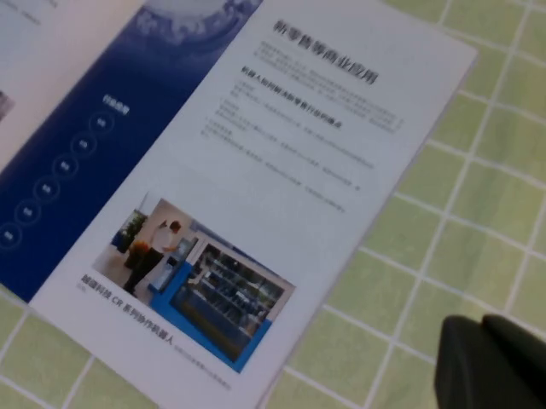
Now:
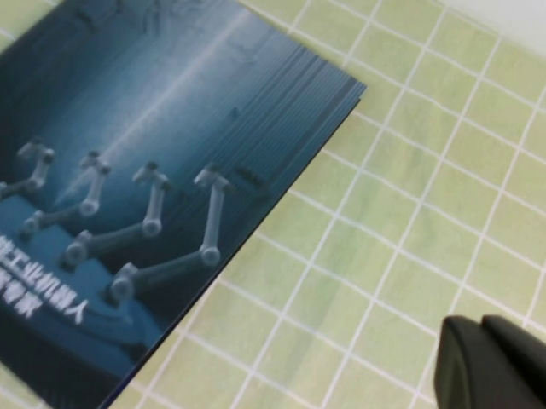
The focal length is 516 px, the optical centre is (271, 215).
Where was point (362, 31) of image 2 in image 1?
out of view
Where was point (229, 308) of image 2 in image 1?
[361, 271]
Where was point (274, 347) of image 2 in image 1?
[416, 310]
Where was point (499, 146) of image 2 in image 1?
out of view
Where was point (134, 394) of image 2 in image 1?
[272, 364]
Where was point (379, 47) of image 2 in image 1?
out of view
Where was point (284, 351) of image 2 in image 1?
[428, 314]
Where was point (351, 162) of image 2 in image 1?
[484, 96]
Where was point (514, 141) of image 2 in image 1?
out of view
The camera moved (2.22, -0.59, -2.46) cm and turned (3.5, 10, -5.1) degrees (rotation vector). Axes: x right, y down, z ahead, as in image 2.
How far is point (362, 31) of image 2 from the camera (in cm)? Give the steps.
Match in image 1: out of view, so can't triangulate
Depth by eye ≈ 40.6 cm
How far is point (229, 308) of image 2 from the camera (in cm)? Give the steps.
Match in image 1: (361, 271)
Lens distortion: small
Corrected for the turn = (361, 271) rotated by (-3.5, -10, 5.1) degrees = (264, 306)
Disparity in x = 264 - 229 = 35 px
Pixels from centre = 264 - 271 = -7 px
Depth = (focal length · move right - pixels from centre · move ahead) / disparity = (516 · 2.22 - (-7) · (-2.46)) / 35 = (1145.52 - 17.22) / 35 = 1128.3 / 35 = 32.2 cm
